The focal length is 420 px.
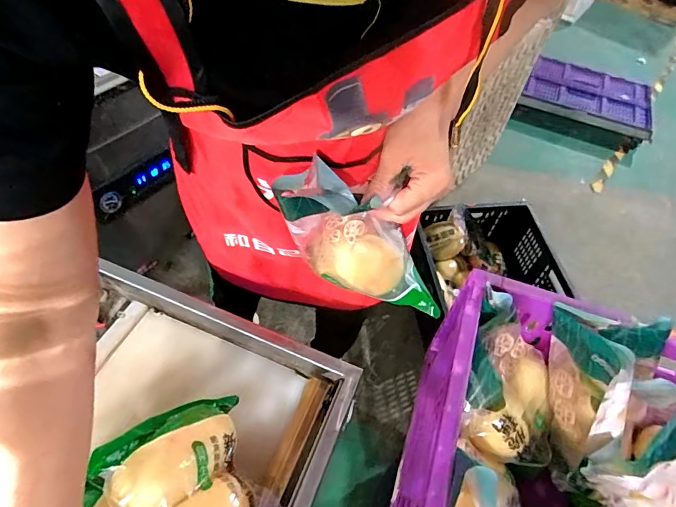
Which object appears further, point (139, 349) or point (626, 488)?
point (139, 349)

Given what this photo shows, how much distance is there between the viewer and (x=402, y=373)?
119.5 centimetres

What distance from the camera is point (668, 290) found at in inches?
55.67

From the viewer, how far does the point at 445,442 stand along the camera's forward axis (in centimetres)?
34.7

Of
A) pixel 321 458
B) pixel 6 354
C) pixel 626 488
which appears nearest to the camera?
pixel 6 354

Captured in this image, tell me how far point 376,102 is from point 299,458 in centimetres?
41.7

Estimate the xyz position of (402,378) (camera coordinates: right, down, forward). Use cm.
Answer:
(18.0, 35.2, 118.7)

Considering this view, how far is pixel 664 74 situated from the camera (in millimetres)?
2028

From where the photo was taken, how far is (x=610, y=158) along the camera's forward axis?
172.4 centimetres

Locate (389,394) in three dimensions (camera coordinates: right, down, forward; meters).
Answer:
(0.144, 0.390, 1.169)

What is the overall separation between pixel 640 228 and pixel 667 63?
1.079 m

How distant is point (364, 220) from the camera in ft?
1.502

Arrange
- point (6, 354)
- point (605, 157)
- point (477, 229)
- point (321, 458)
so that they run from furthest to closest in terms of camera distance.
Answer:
1. point (605, 157)
2. point (477, 229)
3. point (321, 458)
4. point (6, 354)

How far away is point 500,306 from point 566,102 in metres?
1.776

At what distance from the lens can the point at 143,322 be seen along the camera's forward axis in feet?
2.046

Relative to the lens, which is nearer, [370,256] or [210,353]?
[370,256]

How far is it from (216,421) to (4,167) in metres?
0.365

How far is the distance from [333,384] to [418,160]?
0.336 m

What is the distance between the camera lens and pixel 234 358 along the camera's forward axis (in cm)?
60.1

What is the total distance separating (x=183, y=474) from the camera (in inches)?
17.12

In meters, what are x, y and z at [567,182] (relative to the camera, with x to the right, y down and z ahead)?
(0.930, -0.289, 1.709)

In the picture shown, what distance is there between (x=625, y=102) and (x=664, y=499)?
1.861 meters
